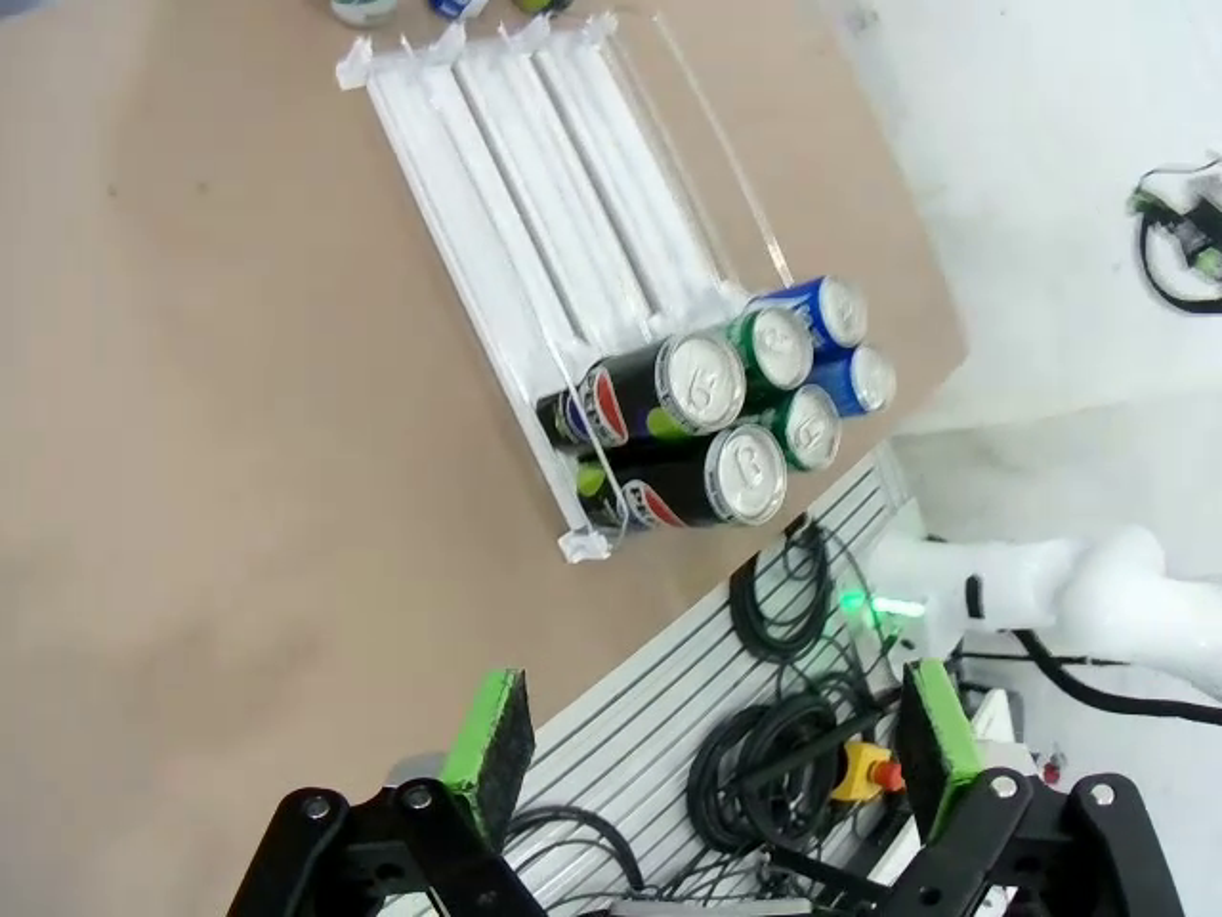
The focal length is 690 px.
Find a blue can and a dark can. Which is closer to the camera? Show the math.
Blue can: at (860, 377), depth: about 44.5 cm
Dark can: at (728, 476), depth: about 35.8 cm
Compare the depths: 35.8 < 44.5
Closer to the camera: dark can
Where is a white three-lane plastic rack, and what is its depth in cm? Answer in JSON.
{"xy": [569, 228], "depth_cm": 48.0}
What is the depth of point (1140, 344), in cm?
129.8
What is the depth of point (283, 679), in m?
0.35
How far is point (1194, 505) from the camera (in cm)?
128.1
